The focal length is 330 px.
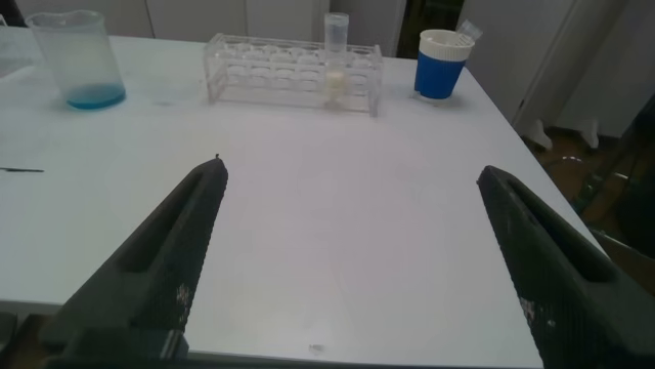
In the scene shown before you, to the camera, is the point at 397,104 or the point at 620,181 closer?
the point at 397,104

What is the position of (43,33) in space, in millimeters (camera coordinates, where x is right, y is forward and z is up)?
(-315, 368, 173)

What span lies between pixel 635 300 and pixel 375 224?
9.83 inches

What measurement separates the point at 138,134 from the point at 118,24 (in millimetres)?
1206

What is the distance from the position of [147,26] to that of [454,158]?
1426mm

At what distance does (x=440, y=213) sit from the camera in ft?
1.085

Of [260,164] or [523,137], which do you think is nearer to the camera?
[260,164]

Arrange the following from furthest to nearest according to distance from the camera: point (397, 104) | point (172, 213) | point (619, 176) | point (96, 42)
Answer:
point (619, 176) > point (397, 104) > point (96, 42) > point (172, 213)

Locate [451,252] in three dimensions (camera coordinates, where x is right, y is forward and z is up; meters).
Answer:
(0.112, 0.294, -0.057)

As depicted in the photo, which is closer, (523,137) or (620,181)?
(620,181)

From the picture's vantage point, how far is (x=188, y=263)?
0.289 ft

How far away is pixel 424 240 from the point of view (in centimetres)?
30.3

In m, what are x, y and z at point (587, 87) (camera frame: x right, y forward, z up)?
(1.340, 1.676, 0.512)

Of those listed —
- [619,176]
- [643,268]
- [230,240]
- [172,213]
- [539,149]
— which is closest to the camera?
[172,213]

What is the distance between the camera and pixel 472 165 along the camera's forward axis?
397 millimetres

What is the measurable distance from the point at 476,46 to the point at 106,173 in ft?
5.094

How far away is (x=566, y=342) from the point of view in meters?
0.070

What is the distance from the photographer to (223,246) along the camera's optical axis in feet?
0.931

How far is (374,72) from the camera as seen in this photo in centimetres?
46.1

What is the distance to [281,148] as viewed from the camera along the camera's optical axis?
0.398 meters

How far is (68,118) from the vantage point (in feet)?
1.374

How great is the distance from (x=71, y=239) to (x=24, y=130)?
0.706 ft

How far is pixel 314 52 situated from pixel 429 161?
0.233 m
